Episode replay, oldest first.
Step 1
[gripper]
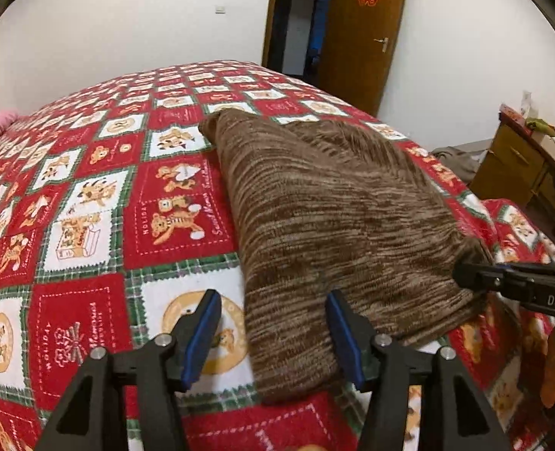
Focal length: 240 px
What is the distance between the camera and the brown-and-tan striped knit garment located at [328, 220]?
About 12.5 centimetres

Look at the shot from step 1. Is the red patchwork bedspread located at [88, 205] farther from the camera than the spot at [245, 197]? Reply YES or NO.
YES

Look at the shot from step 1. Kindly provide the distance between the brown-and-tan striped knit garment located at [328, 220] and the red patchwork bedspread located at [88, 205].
About 21.9 centimetres

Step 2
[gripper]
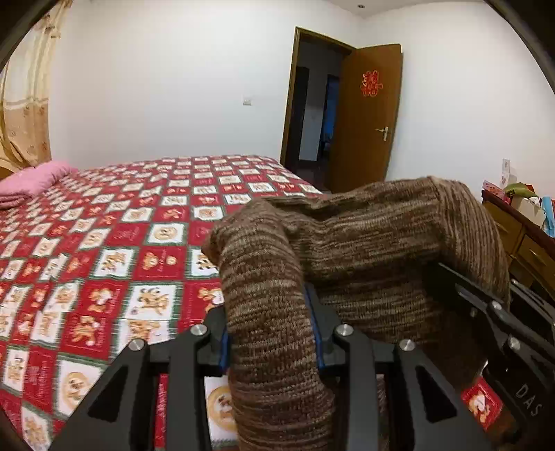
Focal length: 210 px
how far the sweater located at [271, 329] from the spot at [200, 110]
About 218.8 centimetres

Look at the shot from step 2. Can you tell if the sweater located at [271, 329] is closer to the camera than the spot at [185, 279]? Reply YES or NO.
YES

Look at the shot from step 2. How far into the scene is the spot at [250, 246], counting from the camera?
About 9.2 centimetres

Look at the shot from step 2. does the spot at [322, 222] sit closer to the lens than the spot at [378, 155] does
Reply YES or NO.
YES

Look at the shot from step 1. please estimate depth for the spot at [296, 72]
About 356.8 centimetres

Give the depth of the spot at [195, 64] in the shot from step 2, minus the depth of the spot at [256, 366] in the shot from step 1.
135.3 centimetres

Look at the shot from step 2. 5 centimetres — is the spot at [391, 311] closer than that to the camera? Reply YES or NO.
NO

